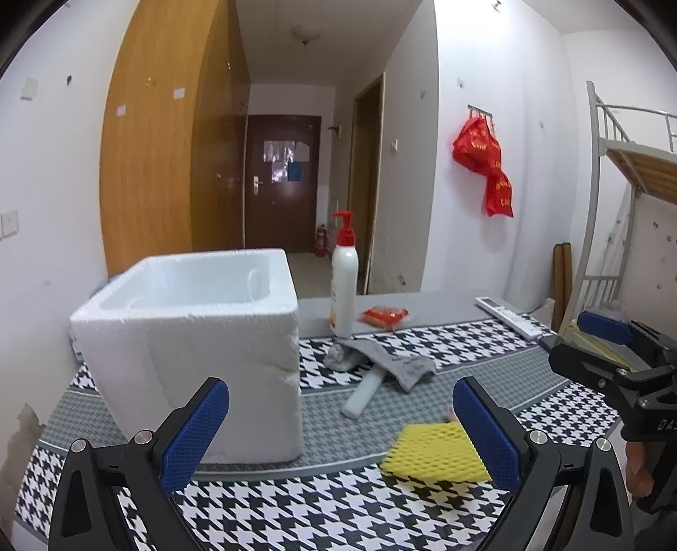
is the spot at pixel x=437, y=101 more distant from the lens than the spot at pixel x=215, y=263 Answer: Yes.
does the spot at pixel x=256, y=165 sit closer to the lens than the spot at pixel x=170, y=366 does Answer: No.
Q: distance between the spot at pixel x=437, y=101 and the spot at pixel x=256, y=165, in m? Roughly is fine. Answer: 2.87
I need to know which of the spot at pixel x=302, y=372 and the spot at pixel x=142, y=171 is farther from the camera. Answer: spot at pixel x=142, y=171
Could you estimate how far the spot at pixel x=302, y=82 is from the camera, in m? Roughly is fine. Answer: 3.16
